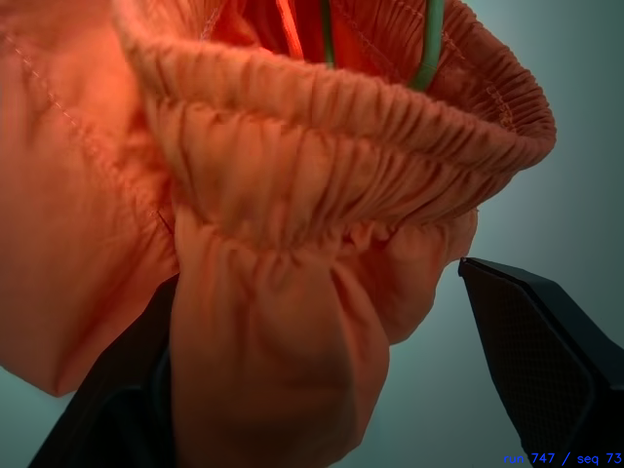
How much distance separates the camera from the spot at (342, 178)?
6.1 centimetres

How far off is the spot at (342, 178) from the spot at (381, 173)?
0.7 centimetres

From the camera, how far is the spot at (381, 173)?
6.3 centimetres

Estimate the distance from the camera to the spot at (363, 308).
7.7 centimetres

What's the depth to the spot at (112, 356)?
6.0 centimetres

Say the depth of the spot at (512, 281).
7.9 centimetres

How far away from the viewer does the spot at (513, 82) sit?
8.9 centimetres

